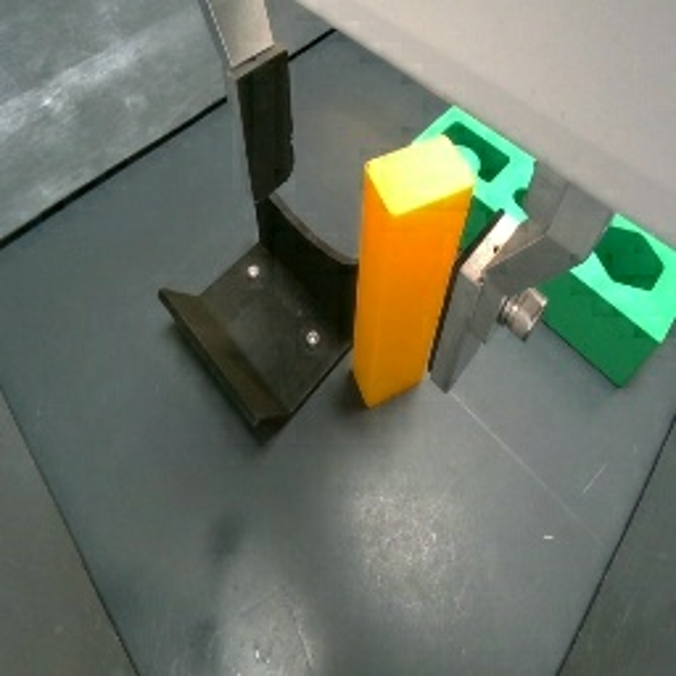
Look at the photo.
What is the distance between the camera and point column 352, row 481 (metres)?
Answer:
roughly 0.294m
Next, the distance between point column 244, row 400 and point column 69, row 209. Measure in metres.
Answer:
roughly 0.275m
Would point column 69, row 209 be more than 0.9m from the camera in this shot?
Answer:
no
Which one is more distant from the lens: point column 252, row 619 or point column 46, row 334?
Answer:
point column 46, row 334
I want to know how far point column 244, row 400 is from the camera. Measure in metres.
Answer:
roughly 0.280m
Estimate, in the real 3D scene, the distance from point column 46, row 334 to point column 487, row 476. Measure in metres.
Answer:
roughly 0.367m
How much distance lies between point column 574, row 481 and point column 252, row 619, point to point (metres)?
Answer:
roughly 0.234m
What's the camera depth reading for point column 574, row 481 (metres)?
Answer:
roughly 0.294m
